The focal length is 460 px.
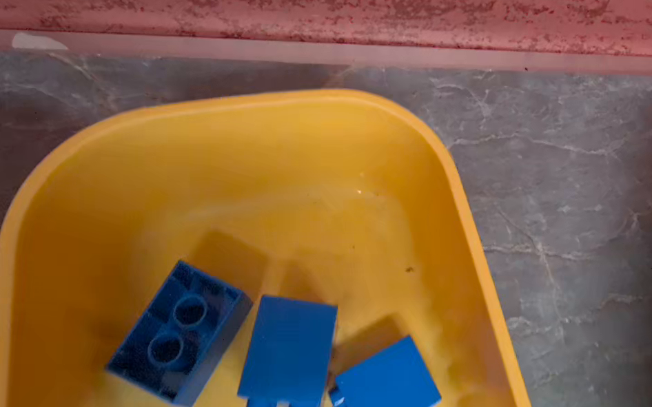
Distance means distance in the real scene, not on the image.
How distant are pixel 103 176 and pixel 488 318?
0.162 metres

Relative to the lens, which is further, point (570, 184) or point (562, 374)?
point (570, 184)

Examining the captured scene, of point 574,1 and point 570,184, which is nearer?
point 570,184

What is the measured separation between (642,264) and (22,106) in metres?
0.348

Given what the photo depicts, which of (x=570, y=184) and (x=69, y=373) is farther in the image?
(x=570, y=184)

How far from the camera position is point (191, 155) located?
227 mm

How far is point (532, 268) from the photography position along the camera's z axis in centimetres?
24.2

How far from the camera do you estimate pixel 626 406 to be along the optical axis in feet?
0.681

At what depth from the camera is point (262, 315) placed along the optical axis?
8.01 inches

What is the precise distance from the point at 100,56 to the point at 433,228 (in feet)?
0.693

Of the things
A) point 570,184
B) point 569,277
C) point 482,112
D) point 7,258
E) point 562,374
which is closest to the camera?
point 7,258

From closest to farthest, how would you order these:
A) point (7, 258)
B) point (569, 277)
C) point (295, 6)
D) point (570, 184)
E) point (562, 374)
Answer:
1. point (7, 258)
2. point (562, 374)
3. point (569, 277)
4. point (570, 184)
5. point (295, 6)

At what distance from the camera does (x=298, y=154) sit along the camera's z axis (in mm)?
236

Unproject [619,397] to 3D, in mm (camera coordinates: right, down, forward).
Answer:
(151, 95, 210)

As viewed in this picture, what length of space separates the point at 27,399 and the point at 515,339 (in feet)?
0.640

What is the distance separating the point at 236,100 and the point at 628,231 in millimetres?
226

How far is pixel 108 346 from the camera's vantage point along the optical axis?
225mm

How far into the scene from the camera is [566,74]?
298 mm

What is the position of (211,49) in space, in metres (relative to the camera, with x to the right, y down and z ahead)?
(-0.066, -0.089, 0.323)

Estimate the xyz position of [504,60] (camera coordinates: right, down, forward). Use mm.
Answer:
(122, -93, 304)

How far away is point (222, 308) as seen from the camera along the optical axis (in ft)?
0.727

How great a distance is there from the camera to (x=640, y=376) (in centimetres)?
21.3

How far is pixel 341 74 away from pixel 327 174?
79 millimetres
